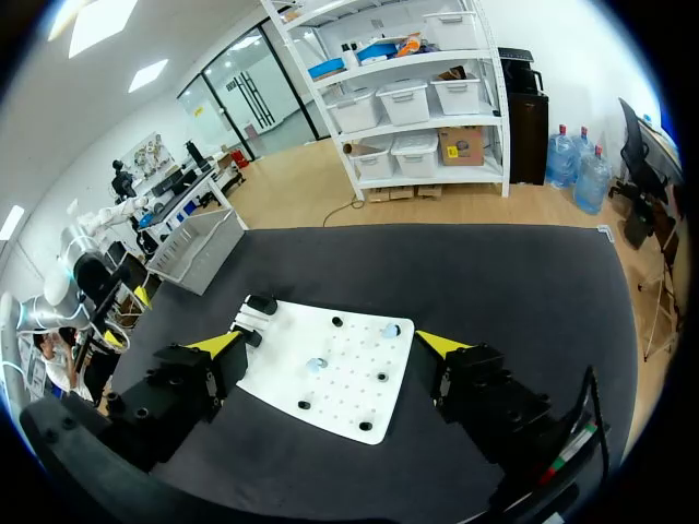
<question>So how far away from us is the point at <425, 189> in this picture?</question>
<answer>158 cm</answer>
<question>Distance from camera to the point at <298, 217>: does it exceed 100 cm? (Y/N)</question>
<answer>Y</answer>
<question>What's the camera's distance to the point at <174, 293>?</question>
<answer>55 cm</answer>
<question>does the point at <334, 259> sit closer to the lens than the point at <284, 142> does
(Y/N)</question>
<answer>Y</answer>
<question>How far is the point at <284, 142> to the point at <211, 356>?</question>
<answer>430 cm</answer>
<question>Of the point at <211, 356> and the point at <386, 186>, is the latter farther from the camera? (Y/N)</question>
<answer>Y</answer>
